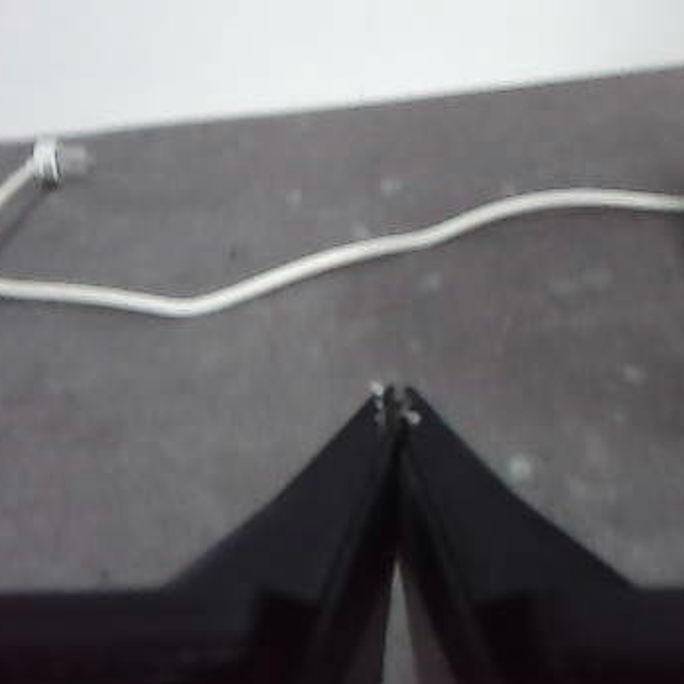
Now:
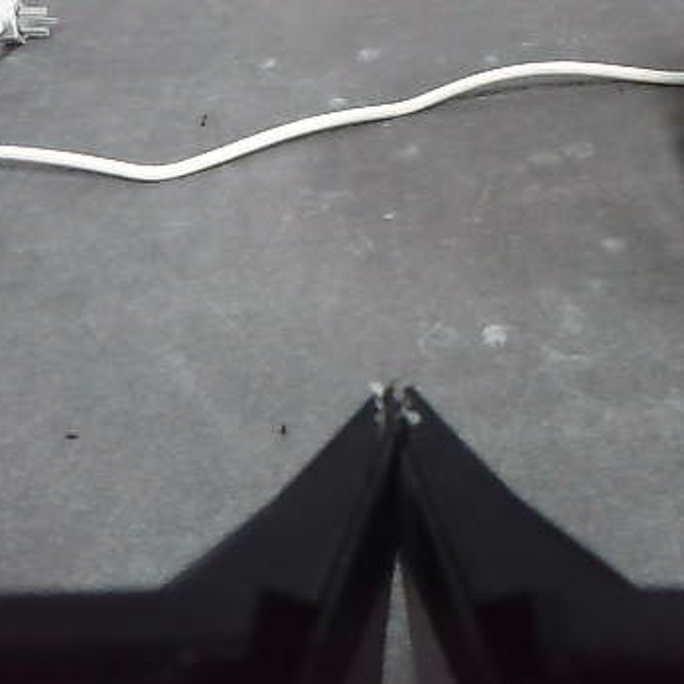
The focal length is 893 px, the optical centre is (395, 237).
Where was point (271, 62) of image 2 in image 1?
[297, 196]
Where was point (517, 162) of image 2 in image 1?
[537, 291]
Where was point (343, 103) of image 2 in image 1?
[368, 234]
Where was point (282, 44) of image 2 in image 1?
[308, 178]
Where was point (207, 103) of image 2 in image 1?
[237, 237]
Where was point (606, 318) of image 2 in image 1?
[630, 449]
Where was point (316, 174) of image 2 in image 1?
[342, 306]
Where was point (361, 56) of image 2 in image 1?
[384, 188]
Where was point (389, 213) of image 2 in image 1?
[414, 345]
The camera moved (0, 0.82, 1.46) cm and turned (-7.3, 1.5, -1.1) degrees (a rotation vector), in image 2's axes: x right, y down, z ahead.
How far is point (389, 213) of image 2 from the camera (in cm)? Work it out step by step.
Match in image 1: (414, 345)
Lens distortion: small
Corrected for the turn = (414, 345) rotated by (7.3, -1.5, 1.1) degrees = (390, 231)
Shift in y = 231 - 213 = 18 px
Pixels from centre = 231 - 237 = -6 px
Depth = (focal length · move down - pixels from centre · move ahead) / shift = (893 · 0.82 - (-6) · 1.46) / 18 = (732.26 - (-8.76)) / 18 = 741.02 / 18 = 41.2 cm
